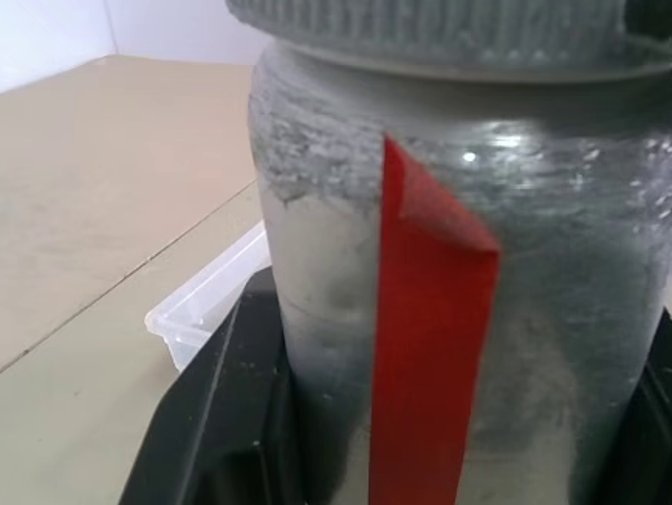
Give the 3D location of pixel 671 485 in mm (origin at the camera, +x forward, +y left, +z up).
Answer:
(59, -33, -23)

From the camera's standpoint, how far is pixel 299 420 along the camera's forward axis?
71mm

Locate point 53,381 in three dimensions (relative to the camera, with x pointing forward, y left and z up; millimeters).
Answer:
(264, 118, -54)

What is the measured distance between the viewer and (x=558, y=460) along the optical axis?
0.06 metres

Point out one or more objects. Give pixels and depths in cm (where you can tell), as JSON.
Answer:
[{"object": "jar", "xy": [527, 332], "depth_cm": 5.4}, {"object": "clear box", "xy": [203, 313]}]

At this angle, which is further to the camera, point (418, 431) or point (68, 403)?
point (68, 403)

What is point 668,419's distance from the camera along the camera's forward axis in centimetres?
6.0

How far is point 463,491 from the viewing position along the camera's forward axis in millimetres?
63

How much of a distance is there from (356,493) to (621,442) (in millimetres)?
30

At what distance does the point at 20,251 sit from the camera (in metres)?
0.36

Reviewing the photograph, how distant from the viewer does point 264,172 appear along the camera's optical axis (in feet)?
0.20

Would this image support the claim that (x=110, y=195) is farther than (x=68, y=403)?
Yes

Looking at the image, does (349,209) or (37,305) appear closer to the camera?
(349,209)

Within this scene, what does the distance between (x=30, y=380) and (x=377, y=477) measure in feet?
0.80

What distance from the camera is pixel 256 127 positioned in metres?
0.06

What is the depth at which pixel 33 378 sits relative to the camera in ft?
0.88

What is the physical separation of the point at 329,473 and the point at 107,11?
875 millimetres

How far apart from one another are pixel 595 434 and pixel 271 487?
0.03m
